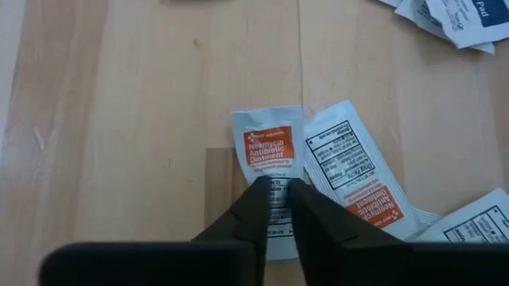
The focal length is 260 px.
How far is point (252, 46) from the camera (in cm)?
11.1
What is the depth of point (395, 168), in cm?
10.7
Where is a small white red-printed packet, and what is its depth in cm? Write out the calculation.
Pixel: (267, 127)
Opposite edges: (267, 108), (275, 259)
Size in the image = sqrt((275 - 267)**2 + (259 - 108)**2) = 151 px
Actual size ~ 6.0 cm
Depth = focal length * actual size / size in the image = 260 * 6.0 / 151 = 10.3 cm
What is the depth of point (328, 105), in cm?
10.9
